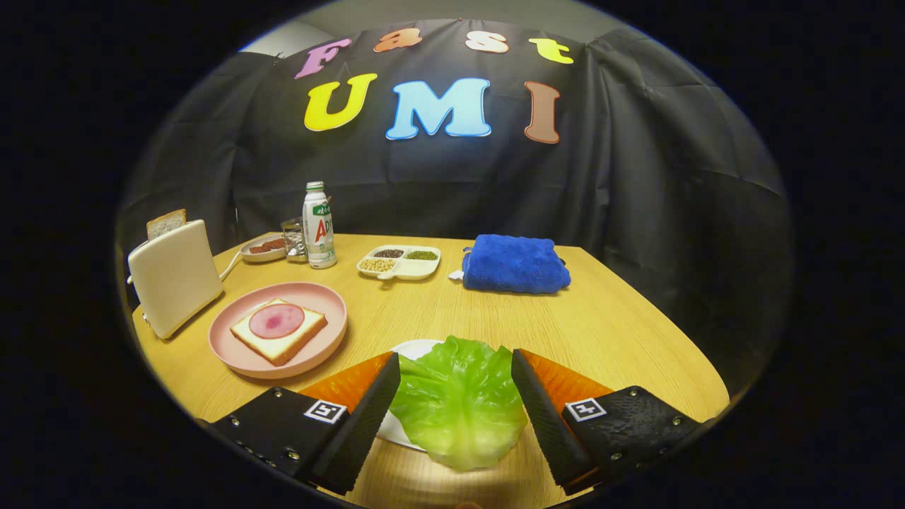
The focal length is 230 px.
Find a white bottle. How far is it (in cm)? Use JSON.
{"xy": [315, 213], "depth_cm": 40.8}
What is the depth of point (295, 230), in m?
0.444
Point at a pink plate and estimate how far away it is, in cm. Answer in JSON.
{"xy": [309, 295], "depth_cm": 31.5}
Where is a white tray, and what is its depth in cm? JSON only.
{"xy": [410, 269], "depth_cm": 45.0}
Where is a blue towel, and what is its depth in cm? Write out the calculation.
Pixel: (510, 264)
Opposite edges: (463, 260), (564, 267)
Size in pixels = √((564 − 463)² + (267 − 260)²) = 101 px
True size ≈ 18.5 cm
Depth = focal length × true size ÷ size in pixels = 230 × 18.5 ÷ 101 = 42.1 cm
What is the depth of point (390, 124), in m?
0.662
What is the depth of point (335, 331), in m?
0.252
